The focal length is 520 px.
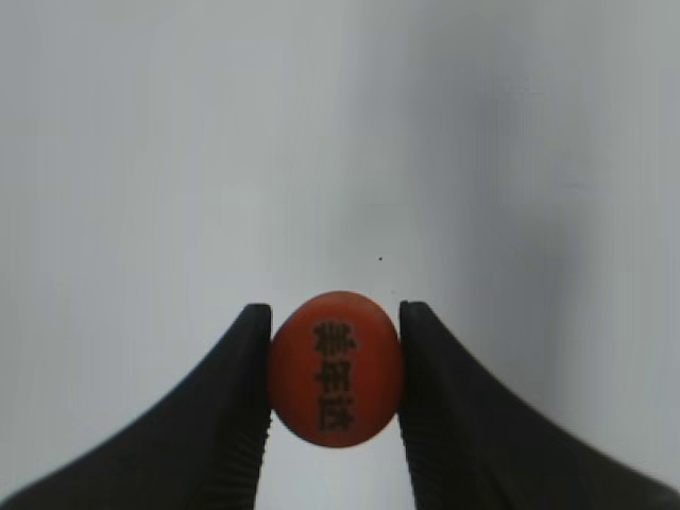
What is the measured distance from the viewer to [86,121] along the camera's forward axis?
24.7cm

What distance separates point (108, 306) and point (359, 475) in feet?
0.45

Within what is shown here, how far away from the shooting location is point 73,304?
0.25 m

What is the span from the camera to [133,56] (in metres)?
0.25

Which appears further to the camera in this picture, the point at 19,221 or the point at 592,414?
the point at 19,221

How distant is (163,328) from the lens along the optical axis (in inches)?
9.52

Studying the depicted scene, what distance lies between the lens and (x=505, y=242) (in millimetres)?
227

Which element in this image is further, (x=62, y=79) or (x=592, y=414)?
(x=62, y=79)

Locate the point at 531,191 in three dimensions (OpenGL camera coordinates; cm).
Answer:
(8.2, 1.9, -22.7)

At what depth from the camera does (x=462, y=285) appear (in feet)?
0.75

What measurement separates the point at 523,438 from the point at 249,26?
22.1cm

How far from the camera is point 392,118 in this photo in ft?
0.77

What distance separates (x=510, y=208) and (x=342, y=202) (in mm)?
73

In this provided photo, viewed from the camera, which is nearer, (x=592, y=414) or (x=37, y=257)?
(x=592, y=414)

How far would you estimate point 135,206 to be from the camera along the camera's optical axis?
0.801ft

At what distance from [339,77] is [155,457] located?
0.20 meters

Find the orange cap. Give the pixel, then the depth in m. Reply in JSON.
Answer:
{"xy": [336, 369], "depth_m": 0.098}

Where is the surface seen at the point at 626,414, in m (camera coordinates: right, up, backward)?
(0.119, -0.075, -0.221)
